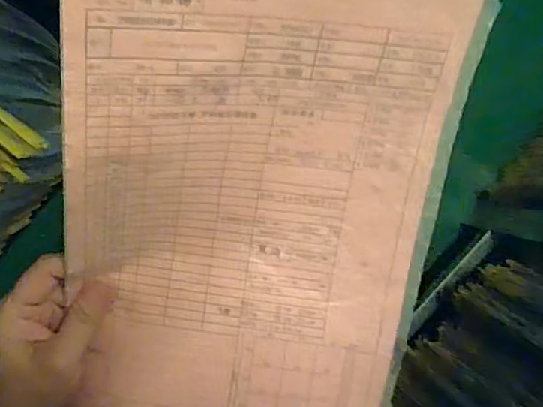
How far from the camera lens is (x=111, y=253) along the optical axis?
11.96 inches

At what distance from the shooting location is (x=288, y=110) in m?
0.284

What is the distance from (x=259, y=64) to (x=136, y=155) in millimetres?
80

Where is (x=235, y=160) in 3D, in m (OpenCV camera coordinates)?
(-0.022, -0.025, 0.295)

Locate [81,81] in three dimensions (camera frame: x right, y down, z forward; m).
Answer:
(-0.090, -0.058, 0.232)

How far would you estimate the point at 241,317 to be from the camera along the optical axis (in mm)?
323

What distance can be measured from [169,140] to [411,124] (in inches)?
5.36

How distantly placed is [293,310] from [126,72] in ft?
0.577

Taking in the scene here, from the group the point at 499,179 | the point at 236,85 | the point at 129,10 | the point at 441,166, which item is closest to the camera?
the point at 129,10

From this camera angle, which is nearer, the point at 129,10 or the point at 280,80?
the point at 129,10

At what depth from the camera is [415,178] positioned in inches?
12.29

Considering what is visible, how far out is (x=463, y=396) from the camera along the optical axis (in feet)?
2.668

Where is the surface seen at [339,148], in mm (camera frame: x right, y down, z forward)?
(37, -32, 301)

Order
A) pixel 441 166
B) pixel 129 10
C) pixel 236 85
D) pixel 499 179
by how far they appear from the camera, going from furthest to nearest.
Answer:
pixel 499 179 → pixel 441 166 → pixel 236 85 → pixel 129 10

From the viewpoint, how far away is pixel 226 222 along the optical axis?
12.32 inches

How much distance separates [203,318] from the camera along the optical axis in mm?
322

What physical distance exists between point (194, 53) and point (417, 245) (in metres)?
0.177

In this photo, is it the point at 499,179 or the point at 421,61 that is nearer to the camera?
the point at 421,61

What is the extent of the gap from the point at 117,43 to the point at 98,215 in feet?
0.327

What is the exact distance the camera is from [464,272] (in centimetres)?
106.9

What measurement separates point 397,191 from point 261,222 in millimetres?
82

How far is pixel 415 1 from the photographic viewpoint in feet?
0.871

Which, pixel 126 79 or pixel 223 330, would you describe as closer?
pixel 126 79
